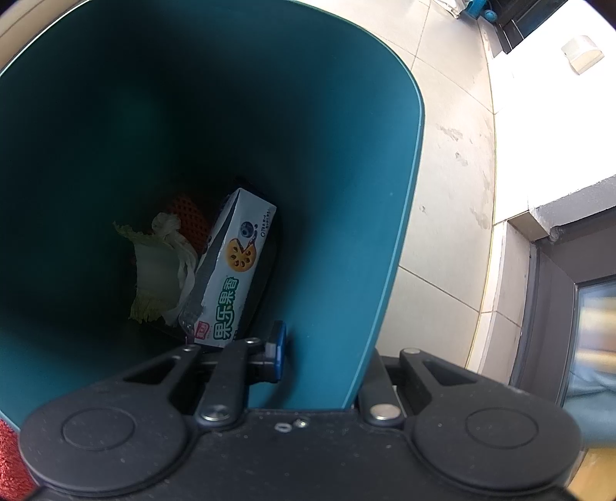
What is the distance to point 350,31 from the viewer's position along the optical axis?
106 millimetres

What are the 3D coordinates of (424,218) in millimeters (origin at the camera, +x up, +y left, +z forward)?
(78, -197, 436)

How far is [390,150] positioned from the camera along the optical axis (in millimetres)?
109

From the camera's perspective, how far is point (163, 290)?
282 mm

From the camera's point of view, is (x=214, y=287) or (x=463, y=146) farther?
(x=463, y=146)

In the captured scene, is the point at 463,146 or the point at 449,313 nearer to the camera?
the point at 449,313

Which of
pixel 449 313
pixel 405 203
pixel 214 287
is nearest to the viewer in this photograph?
pixel 405 203

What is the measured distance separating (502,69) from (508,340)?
81.5 centimetres

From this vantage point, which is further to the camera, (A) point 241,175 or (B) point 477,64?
(B) point 477,64

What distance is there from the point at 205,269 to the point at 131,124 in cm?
15.1

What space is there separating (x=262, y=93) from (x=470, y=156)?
52.5cm

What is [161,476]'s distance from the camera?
0.118ft

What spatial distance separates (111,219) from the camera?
225 millimetres

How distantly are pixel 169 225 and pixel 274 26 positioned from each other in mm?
213

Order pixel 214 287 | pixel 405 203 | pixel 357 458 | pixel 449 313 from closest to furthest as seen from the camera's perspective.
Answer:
pixel 357 458 < pixel 405 203 < pixel 214 287 < pixel 449 313

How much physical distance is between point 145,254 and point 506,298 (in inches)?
21.40

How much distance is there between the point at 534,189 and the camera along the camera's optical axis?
405 millimetres

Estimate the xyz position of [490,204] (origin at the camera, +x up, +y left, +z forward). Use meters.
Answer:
(0.129, -0.384, 0.493)

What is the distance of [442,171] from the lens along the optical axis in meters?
0.471

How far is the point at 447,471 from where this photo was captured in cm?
3.7

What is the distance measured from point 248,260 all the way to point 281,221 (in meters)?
0.059

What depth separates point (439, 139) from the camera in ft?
1.604

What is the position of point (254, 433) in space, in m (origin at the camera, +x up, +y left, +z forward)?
(-0.034, 0.010, 0.051)
